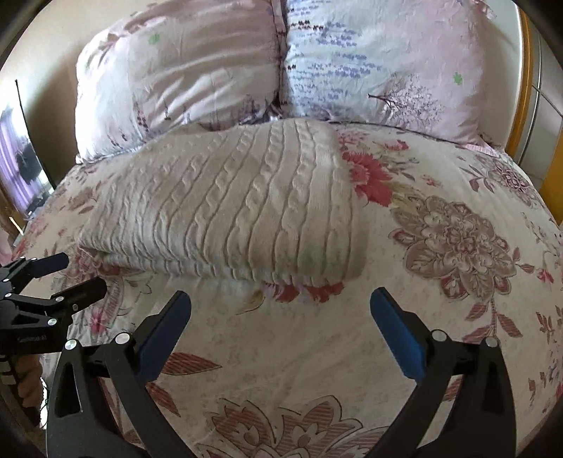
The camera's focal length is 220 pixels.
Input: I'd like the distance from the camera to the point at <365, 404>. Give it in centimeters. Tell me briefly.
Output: Approximately 8.1 cm.
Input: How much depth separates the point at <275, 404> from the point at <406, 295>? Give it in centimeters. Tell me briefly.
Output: About 3.8 cm further away.
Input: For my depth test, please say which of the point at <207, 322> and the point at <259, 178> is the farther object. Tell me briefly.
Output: That would be the point at <259, 178>.
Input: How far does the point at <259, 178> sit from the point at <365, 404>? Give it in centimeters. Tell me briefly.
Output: 15.7 cm or so.
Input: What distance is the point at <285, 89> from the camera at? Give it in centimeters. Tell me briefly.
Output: Roughly 31.6 cm from the viewpoint.
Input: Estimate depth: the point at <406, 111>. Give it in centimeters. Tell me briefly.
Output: The depth is 27.9 cm.
